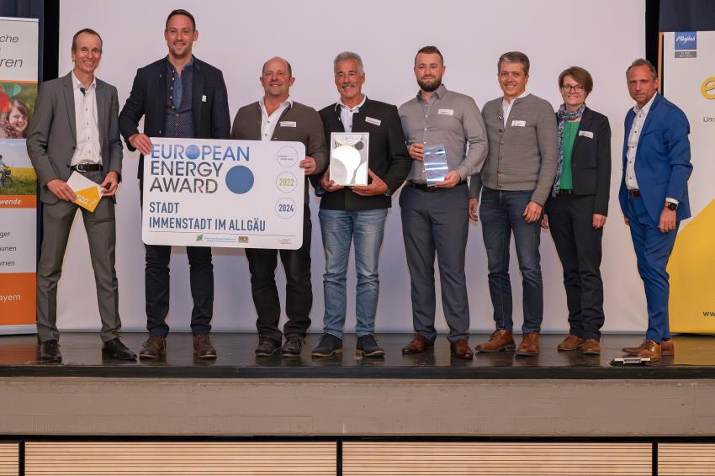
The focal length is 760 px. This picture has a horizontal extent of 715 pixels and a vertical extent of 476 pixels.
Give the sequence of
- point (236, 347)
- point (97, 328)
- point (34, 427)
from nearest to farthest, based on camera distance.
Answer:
1. point (34, 427)
2. point (236, 347)
3. point (97, 328)

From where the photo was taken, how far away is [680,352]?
445cm

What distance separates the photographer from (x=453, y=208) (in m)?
4.17

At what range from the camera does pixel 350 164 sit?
13.2ft

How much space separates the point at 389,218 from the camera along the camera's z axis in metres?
5.61

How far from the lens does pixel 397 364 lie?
3.82 m

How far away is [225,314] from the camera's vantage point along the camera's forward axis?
557cm

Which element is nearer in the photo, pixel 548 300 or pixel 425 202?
pixel 425 202

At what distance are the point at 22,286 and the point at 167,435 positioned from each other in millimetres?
2128

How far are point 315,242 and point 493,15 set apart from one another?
2113 millimetres

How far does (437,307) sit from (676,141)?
214cm

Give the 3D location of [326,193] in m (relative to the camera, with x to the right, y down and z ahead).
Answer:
(-0.17, -0.24, 4.16)

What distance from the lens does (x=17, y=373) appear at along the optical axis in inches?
146

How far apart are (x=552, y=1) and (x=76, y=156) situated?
3.55 metres

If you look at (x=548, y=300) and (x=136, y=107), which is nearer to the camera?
(x=136, y=107)

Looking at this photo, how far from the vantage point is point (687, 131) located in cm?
419

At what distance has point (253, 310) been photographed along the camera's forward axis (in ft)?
18.3

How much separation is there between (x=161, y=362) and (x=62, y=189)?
102 centimetres

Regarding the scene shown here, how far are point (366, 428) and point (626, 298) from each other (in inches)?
108

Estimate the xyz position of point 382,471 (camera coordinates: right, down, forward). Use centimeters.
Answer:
(12, 115, 374)

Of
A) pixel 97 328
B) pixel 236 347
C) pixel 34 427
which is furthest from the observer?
pixel 97 328

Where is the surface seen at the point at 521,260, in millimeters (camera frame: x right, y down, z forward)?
(934, 127, 4340)

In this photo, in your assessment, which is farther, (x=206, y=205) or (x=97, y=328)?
(x=97, y=328)
